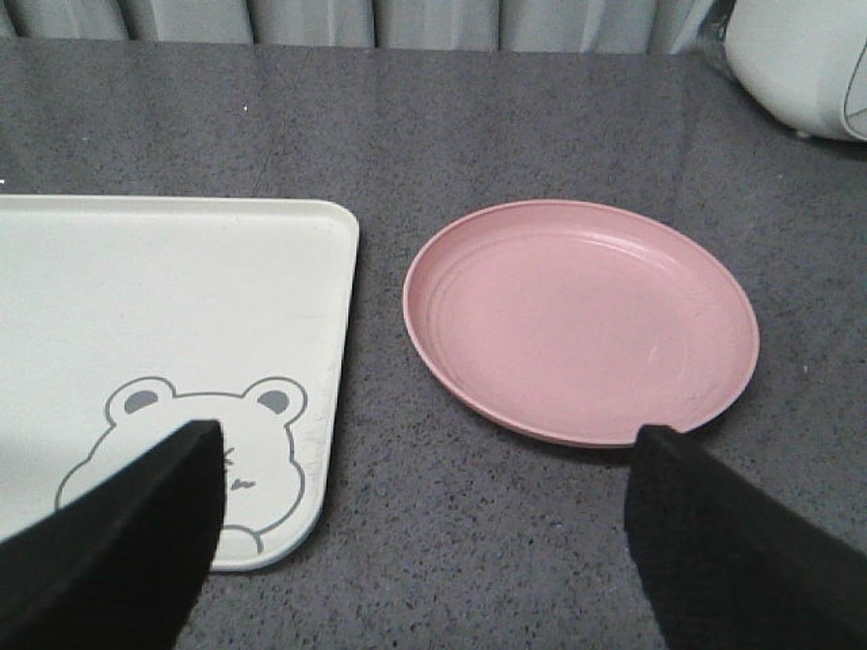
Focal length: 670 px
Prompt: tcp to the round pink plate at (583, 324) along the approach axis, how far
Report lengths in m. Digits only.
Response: 0.272

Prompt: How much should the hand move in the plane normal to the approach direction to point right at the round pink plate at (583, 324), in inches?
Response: right by 3.7, then down by 3.4

